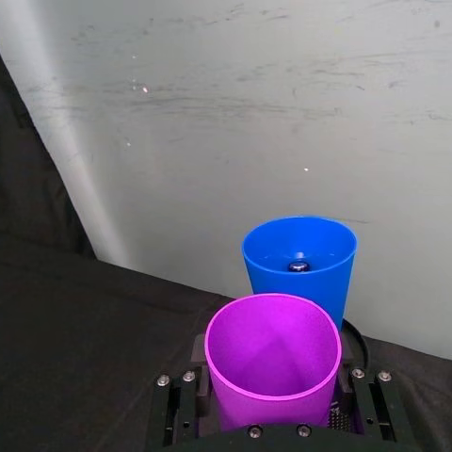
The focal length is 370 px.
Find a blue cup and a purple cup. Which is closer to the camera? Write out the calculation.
Blue cup: at (301, 256), depth: about 23.8 cm
Purple cup: at (272, 344), depth: about 14.9 cm
Depths: 14.9 < 23.8
Closer: purple cup
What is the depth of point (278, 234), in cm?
23.2
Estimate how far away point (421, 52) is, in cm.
47.6
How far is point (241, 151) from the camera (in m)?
0.682
